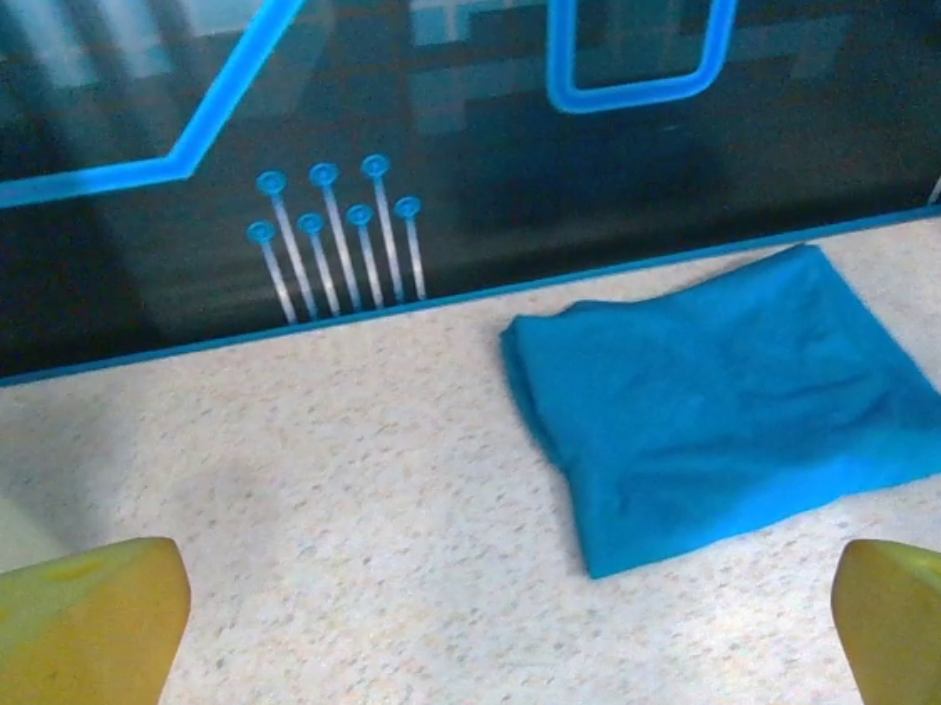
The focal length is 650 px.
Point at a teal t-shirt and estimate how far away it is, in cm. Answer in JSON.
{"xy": [739, 407], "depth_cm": 44.4}
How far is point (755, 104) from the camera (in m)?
0.503
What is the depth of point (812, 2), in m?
0.453
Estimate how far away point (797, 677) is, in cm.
34.7
